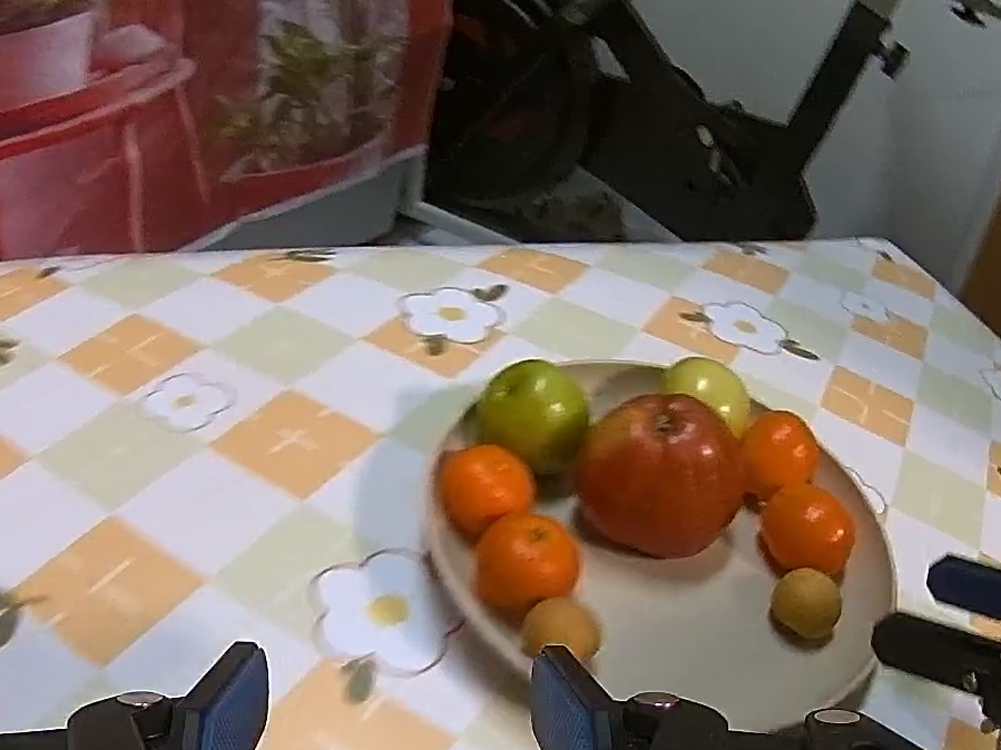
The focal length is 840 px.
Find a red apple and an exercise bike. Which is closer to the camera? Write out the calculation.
Red apple: pixel (656, 474), depth ≈ 29.1 cm
Exercise bike: pixel (532, 102), depth ≈ 128.6 cm
Compare the depths: 29.1 < 128.6
Answer: red apple
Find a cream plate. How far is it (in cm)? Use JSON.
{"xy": [687, 625], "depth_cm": 29.8}
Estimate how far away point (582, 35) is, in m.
1.166
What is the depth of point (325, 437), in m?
0.370
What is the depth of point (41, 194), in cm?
81.8
